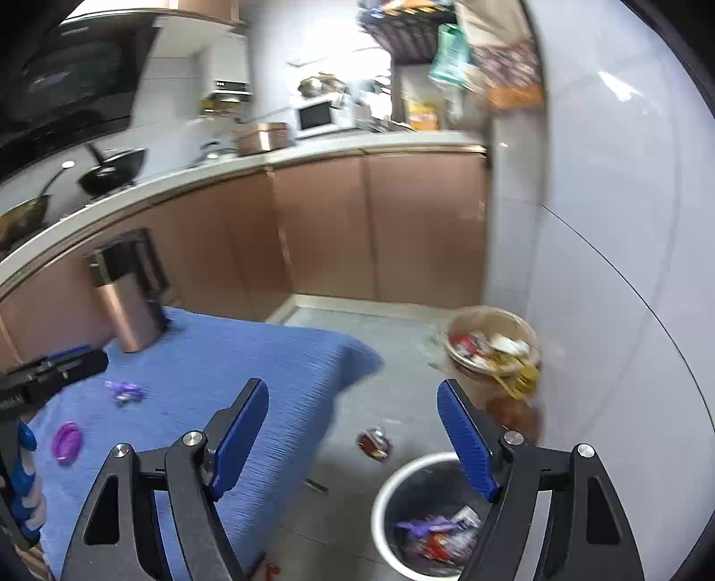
| the spot at column 506, row 458 camera distance | 2.6 inches. |
| farthest of the spot at column 317, row 224 and the spot at column 452, row 327 | The spot at column 317, row 224. |
| the spot at column 246, row 115 z distance from camera | 56.7 inches. |
| the spot at column 329, row 449 range from camera | 28.7 inches. |
| the spot at column 335, row 307 depth estimate | 53.0 inches. |
